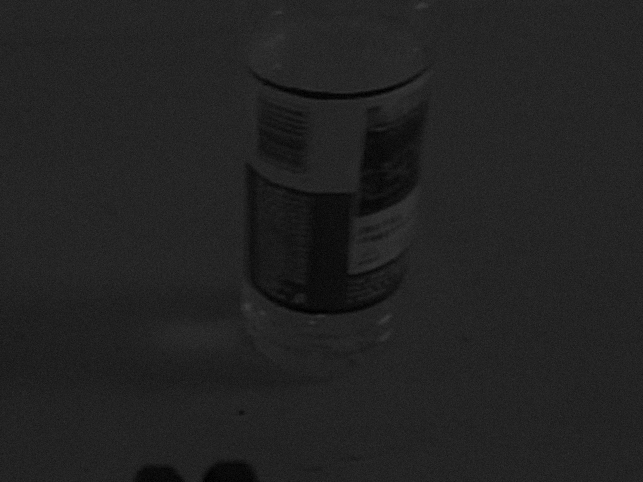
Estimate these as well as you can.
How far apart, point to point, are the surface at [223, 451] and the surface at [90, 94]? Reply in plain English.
About 0.309 metres.
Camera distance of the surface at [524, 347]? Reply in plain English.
About 0.411 metres.
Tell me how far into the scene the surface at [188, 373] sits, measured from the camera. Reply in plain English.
Close to 0.391 metres.
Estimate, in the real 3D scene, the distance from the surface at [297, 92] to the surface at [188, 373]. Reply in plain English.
Around 0.134 metres.
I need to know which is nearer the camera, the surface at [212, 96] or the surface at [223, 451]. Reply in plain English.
It's the surface at [223, 451].
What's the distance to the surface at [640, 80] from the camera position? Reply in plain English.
Somewhere near 0.610 metres.
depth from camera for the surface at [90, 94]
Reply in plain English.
Looks like 0.595 metres.
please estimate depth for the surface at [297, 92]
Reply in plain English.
Somewhere near 0.316 metres.
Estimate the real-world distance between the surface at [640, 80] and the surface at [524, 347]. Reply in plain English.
Close to 0.262 metres.
